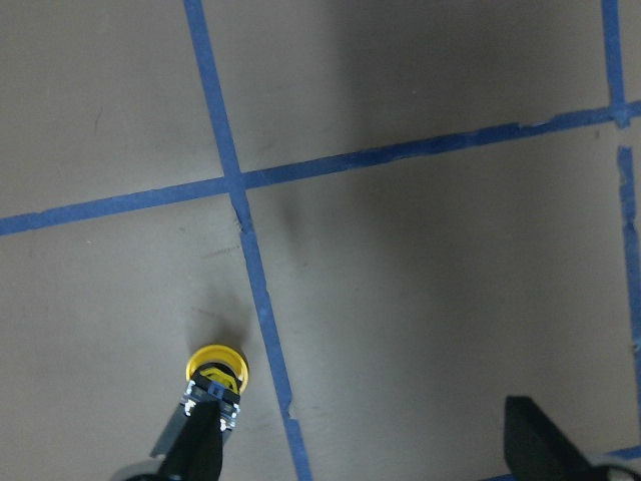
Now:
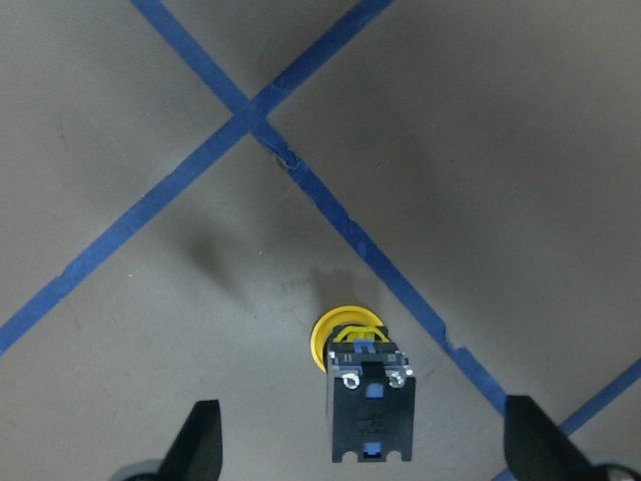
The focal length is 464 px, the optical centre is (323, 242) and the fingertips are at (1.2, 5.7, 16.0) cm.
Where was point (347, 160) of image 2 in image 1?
[284, 249]
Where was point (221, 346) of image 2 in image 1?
[125, 325]
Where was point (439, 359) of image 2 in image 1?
[275, 419]
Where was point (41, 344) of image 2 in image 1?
out of view
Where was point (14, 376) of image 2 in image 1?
out of view
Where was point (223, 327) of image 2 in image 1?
[134, 314]
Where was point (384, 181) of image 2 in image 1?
[302, 278]
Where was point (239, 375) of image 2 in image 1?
[127, 352]
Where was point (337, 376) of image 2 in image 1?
[181, 402]
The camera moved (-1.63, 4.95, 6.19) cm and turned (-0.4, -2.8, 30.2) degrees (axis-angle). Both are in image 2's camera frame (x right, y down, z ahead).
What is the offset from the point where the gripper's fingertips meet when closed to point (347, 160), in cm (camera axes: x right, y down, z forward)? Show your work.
Match in image 1: (284, 249)
Lens distortion: small
Without the rotation = (284, 249) rotated by (0.4, 2.8, -30.2) degrees = (314, 259)
Parallax in y = 259 - 160 = 99 px
Pixels from centre = 259 - 242 = 17 px
Depth = (focal length * move down - pixels from centre * move ahead) / parallax = (464 * 4.95 - 17 * 6.19) / 99 = (2296.8 - 105.23) / 99 = 2191.57 / 99 = 22.1 cm
Right of the camera = (x - centre x) * depth / focal length = (347 - 323) * 22.1 / 464 = 1.1 cm
Down from the camera = (y - centre y) * depth / focal length = (160 - 242) * 22.1 / 464 = -3.9 cm
Offset = (right, down, depth) - fingertips = (1.1, -3.9, 22.1) - (1.2, 5.7, 16.0) = (-0.1, -9.6, 6.1) cm
Would the fingertips close on that exact spot? no
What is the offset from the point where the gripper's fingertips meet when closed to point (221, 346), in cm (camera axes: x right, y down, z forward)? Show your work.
Match in image 1: (125, 325)
Lens distortion: small
Without the rotation = (125, 325) rotated by (0.4, 2.8, -30.2) degrees = (217, 401)
Parallax in y = 401 - 346 = 55 px
Pixels from centre = 401 - 242 = 159 px
Depth = (focal length * move down - pixels from centre * move ahead) / parallax = (464 * 4.95 - 159 * 6.19) / 55 = (2296.8 - 984.21) / 55 = 1312.59 / 55 = 23.9 cm
Right of the camera = (x - centre x) * depth / focal length = (221 - 323) * 23.9 / 464 = -5.3 cm
Down from the camera = (y - centre y) * depth / focal length = (346 - 242) * 23.9 / 464 = 5.4 cm
Offset = (right, down, depth) - fingertips = (-5.3, 5.4, 23.9) - (1.2, 5.7, 16.0) = (-6.5, -0.3, 7.9) cm
Would the fingertips close on that exact spot? no
